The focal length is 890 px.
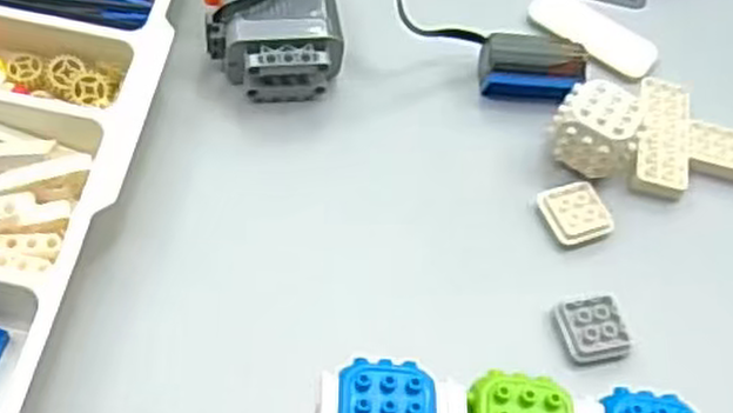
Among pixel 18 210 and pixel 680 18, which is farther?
pixel 680 18

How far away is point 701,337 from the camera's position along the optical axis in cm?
40.9

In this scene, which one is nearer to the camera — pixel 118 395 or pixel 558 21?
pixel 118 395

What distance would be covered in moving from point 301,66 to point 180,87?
0.201 feet

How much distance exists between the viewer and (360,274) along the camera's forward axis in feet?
1.243

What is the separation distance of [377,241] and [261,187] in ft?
0.188

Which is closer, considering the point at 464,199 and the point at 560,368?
the point at 560,368

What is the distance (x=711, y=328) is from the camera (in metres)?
0.411

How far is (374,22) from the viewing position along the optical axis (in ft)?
1.466

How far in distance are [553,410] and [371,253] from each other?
0.413 feet

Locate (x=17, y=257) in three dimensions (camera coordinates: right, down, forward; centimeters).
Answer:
(-13.7, 2.0, 33.9)

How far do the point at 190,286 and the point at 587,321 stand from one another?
0.163 meters

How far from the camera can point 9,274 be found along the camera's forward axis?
0.332 metres

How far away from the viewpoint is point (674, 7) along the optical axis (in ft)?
1.618

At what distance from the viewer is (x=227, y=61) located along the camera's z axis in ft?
1.346

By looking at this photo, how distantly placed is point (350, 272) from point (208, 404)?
8.2cm

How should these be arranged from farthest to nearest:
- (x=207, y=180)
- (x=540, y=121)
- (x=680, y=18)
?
(x=680, y=18)
(x=540, y=121)
(x=207, y=180)

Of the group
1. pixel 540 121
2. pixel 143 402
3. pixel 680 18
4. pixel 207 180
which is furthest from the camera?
pixel 680 18

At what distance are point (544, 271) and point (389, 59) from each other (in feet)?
0.433

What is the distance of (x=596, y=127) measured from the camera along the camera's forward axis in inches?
15.78

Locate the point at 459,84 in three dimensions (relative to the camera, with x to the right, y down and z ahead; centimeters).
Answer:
(4.5, -6.0, 44.3)

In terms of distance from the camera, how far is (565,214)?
0.403m

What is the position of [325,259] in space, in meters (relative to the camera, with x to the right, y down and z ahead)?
(-0.018, 0.022, 0.381)
